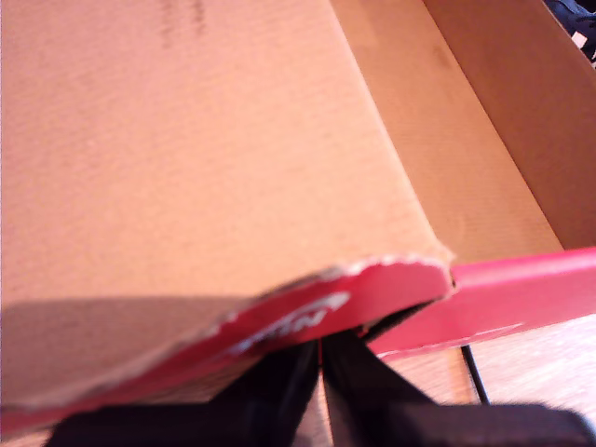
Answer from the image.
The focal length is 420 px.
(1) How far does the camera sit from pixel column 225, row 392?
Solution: 83 millimetres
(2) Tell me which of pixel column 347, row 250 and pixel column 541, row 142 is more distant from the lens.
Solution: pixel column 541, row 142
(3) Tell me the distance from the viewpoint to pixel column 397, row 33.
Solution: 323 millimetres
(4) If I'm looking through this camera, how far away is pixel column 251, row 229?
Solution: 76 millimetres
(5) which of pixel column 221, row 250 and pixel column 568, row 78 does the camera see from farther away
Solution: pixel column 568, row 78
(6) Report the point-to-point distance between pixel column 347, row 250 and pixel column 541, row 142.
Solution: 233 millimetres
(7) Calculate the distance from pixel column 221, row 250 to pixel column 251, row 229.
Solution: 7 millimetres
